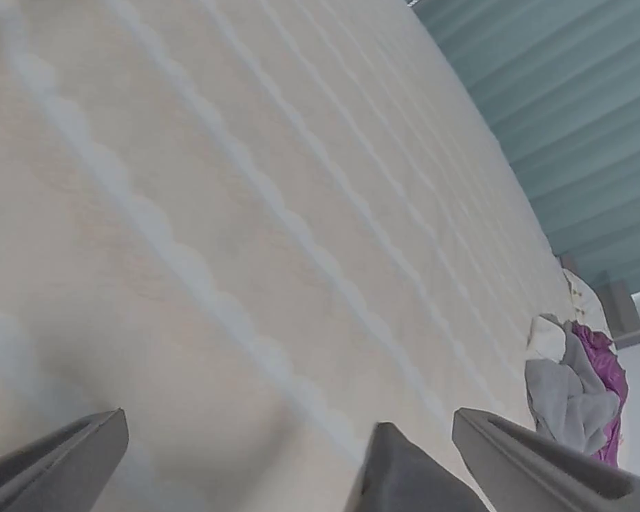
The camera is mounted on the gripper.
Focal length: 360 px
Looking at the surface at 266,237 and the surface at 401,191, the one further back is the surface at 401,191.
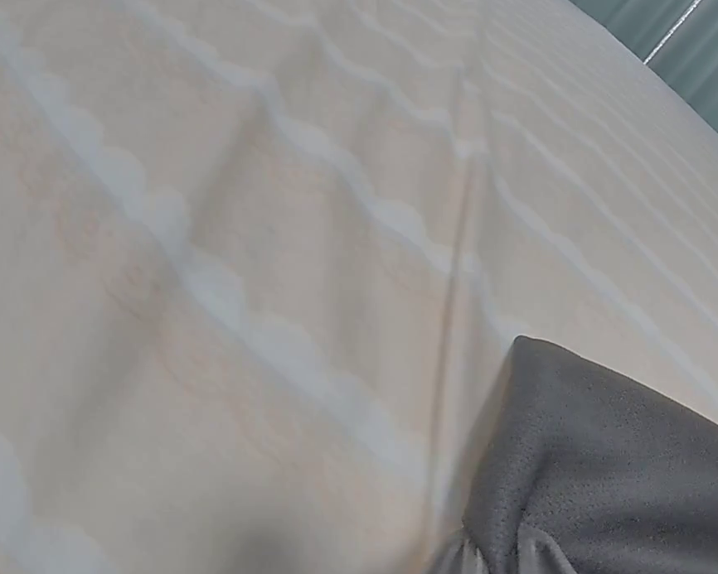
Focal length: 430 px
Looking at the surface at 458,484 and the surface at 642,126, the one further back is the surface at 642,126.
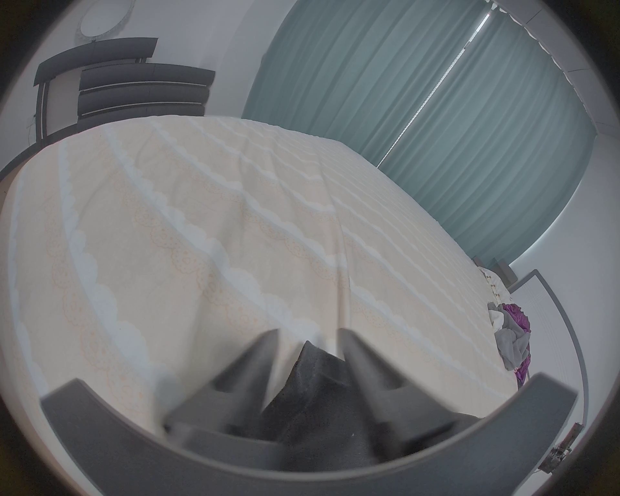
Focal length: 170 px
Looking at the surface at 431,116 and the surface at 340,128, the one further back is the surface at 340,128.
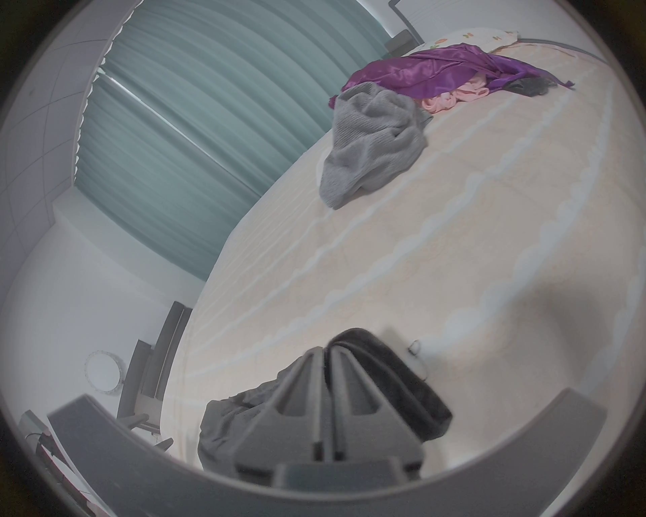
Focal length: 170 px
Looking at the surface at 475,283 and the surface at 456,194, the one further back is the surface at 456,194.
